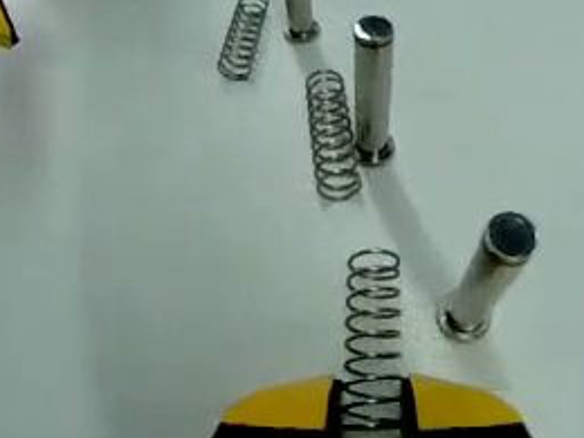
### Any idea how far pixel (450, 257) is from pixel (263, 97), in centimetres?
Roughly 10.1 cm in a straight line.

### From the camera's point of view, is pixel (367, 430) or pixel (450, 257) farther away?
Pixel (450, 257), by depth.

### What's the spatial distance between pixel (367, 430) and pixel (68, 322), in centimetres?
I get 10.7 cm.

### From the camera's point of view, which is nearer: pixel (257, 41) or pixel (578, 412)?
Closer: pixel (578, 412)

